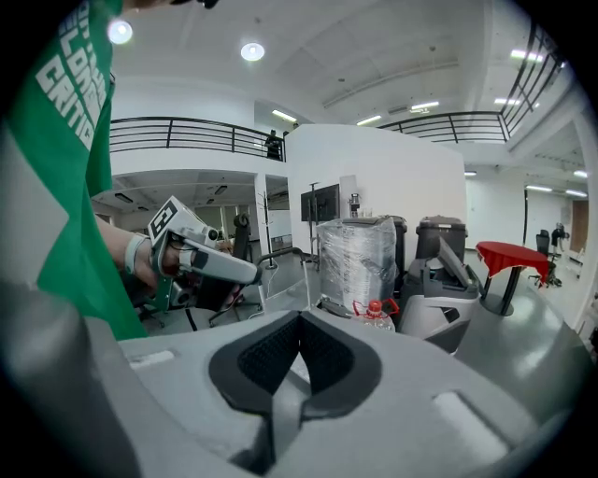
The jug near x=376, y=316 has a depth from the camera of 569 millimetres.
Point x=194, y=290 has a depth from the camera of 177 millimetres.
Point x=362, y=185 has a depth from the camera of 2477 millimetres.
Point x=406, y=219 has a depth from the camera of 2027 millimetres.
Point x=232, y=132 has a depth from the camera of 2815 millimetres.
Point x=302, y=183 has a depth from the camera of 3542 millimetres.
